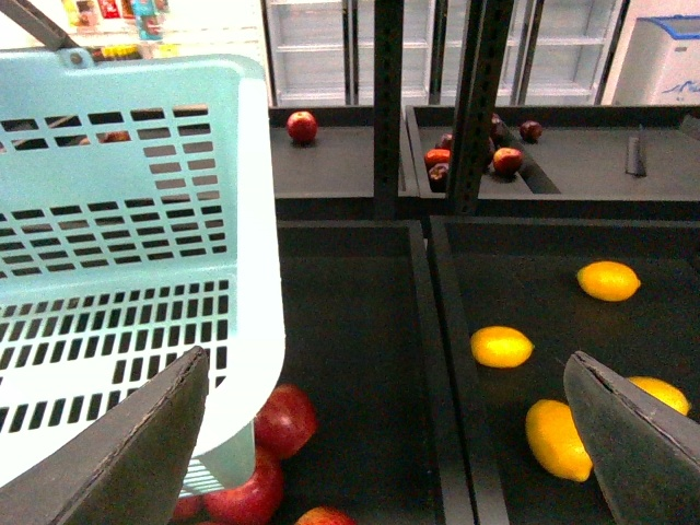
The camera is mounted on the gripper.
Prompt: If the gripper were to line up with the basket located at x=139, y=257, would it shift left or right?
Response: That's left.

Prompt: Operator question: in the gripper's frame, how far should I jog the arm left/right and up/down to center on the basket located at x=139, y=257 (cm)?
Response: It's 21.6cm to the left and 13.5cm down in the gripper's frame.

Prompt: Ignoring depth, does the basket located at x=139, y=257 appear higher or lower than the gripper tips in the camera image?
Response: In the camera image, the basket located at x=139, y=257 appears higher than the gripper tips.

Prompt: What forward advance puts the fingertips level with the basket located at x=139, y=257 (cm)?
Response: 29.8cm.

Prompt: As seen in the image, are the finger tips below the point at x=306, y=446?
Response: No.

